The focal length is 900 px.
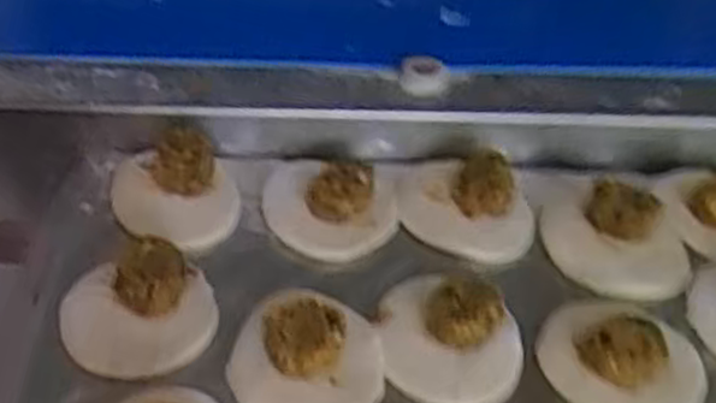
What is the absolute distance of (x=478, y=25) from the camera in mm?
740

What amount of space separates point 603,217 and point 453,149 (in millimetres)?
118

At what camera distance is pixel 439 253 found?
0.571 m

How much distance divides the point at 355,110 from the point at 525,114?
0.393 feet

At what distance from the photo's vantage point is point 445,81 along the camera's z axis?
65.4 cm

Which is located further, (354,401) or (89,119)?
(89,119)

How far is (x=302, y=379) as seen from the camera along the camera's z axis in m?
0.460

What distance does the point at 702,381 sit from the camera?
0.498m

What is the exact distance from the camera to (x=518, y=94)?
65.4 cm

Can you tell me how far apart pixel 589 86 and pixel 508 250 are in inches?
6.66

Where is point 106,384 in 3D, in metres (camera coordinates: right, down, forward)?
(-0.132, 0.096, 0.457)

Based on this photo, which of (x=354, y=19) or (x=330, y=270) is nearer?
(x=330, y=270)

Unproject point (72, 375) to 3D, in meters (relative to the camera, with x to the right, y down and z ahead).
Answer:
(-0.151, 0.092, 0.460)

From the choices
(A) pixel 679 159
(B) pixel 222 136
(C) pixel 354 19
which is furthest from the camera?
(C) pixel 354 19

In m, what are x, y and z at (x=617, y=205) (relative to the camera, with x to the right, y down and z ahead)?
(0.162, 0.003, 0.586)

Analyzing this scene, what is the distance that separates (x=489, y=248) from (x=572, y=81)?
0.544ft

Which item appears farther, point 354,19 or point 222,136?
point 354,19

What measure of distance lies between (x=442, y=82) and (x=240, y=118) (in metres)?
0.147

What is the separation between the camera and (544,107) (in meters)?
0.655

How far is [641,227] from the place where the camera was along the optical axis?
0.599m

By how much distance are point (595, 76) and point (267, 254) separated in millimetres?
298

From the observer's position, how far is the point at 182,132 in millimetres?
575

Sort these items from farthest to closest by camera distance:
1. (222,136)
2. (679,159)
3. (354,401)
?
(679,159) → (222,136) → (354,401)
